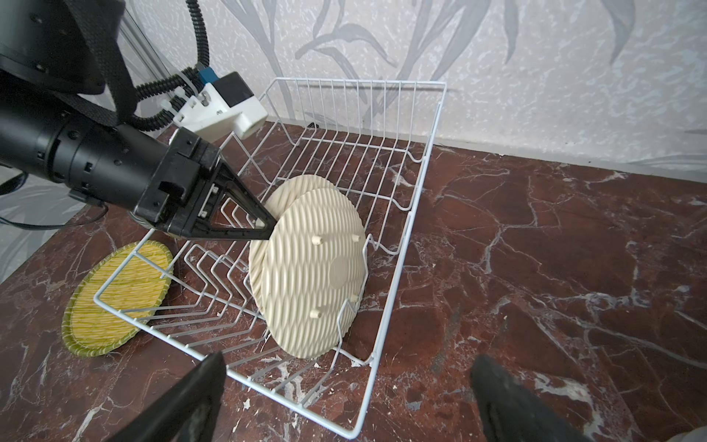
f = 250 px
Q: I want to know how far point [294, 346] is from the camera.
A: About 24.9 cm
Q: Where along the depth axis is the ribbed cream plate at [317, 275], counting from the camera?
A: About 25.8 cm
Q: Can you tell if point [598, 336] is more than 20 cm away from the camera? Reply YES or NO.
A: YES
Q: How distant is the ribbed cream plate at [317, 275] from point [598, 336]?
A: About 33.4 cm
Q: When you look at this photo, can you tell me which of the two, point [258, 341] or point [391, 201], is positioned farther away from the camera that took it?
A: Point [391, 201]
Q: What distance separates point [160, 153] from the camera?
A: About 19.0 cm
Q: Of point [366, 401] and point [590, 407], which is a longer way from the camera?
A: Point [590, 407]
